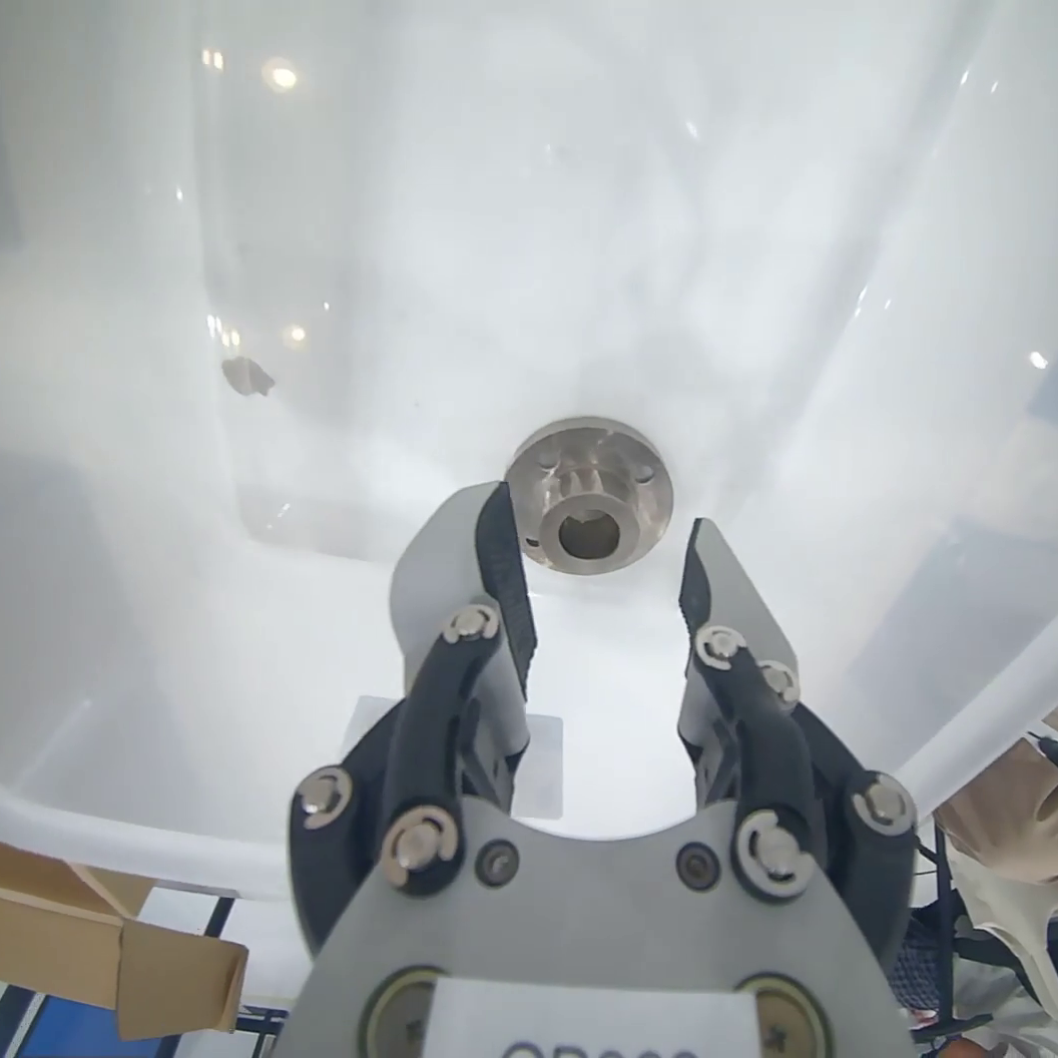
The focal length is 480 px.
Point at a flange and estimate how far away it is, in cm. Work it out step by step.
Position in the image: (588, 495)
Opposite edges: (573, 419), (610, 572)
Size in the image = √((610 − 573)² + (572 − 419)²) = 157 px
True size ≈ 4.8 cm
Depth = focal length × true size / size in the image = 480 × 4.8 / 157 = 14.7 cm
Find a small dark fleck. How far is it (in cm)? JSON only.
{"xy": [246, 376], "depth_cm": 13.2}
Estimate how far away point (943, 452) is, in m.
0.160
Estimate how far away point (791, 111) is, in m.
0.106
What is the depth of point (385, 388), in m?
0.137
